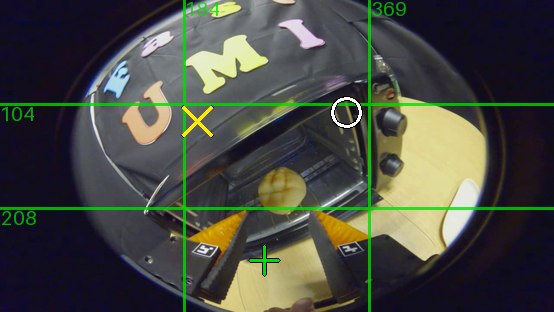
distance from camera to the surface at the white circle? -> 131 mm
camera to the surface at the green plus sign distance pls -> 180 mm
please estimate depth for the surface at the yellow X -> 519 mm
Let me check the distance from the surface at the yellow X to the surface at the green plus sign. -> 615 mm
